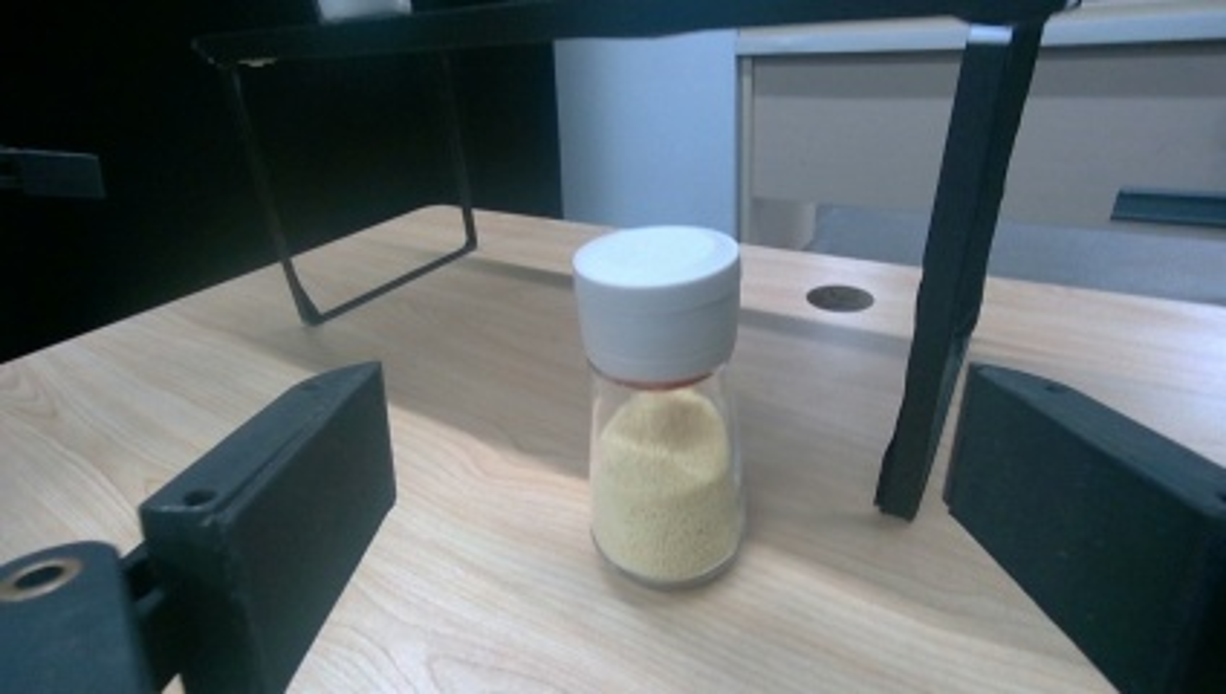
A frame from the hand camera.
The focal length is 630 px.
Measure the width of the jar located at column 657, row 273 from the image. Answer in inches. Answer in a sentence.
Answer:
The jar located at column 657, row 273 is approximately 2.3 in in width.
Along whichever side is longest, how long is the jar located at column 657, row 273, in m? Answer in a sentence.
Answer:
The maximum extent of the jar located at column 657, row 273 is roughly 0.159 m.
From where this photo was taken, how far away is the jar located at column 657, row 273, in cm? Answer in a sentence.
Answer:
Seen from the camera, the jar located at column 657, row 273 lies at a depth of 22.8 cm.
